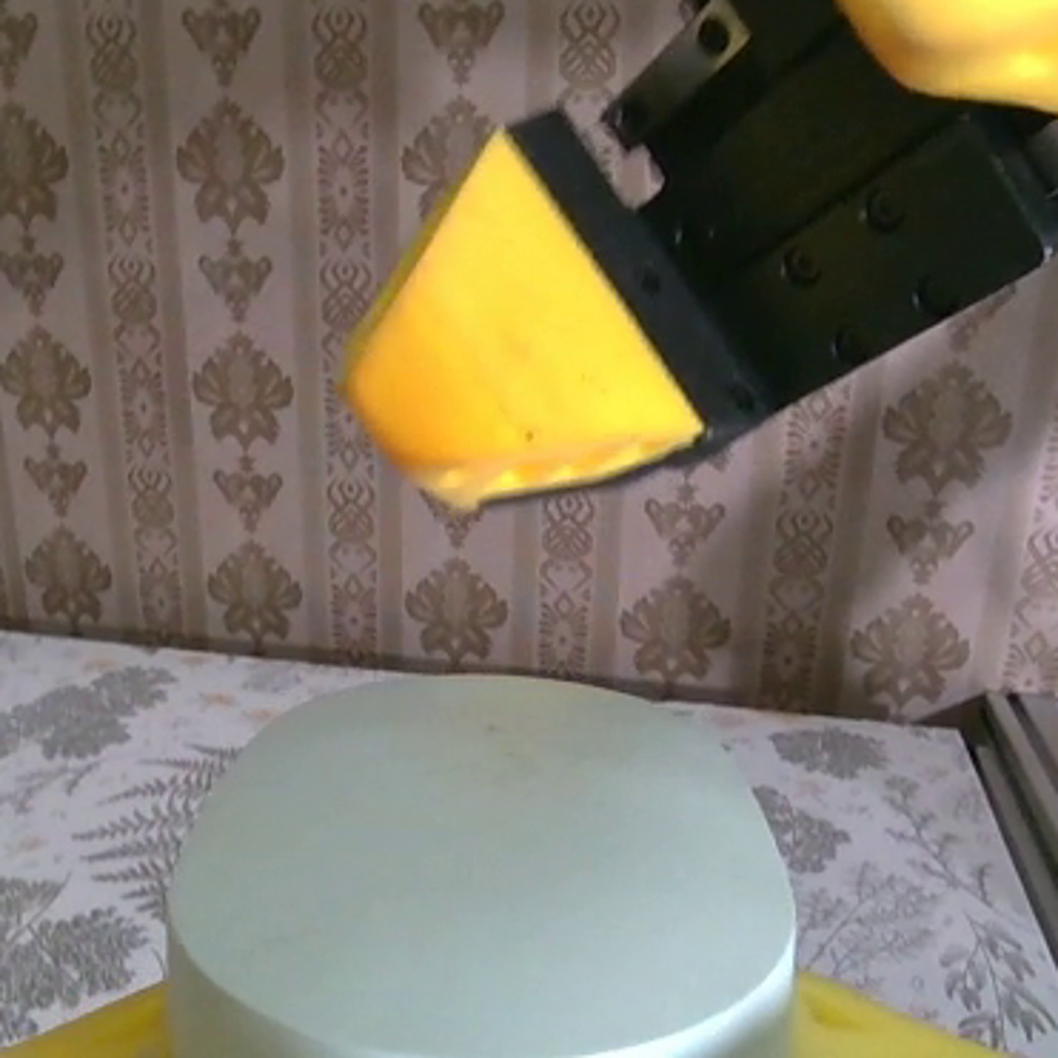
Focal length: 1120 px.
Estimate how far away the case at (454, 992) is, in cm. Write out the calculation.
Real span: about 3.5 cm
Endpoints: (166, 992), (794, 992)
Span in pixels = 794 - 166 = 628 px
Distance = focal length * real span / span in pixels = 1120 * 3.5 / 628 = 6.2 cm
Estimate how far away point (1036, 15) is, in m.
0.079
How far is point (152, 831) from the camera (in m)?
0.517
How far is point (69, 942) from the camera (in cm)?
43.9
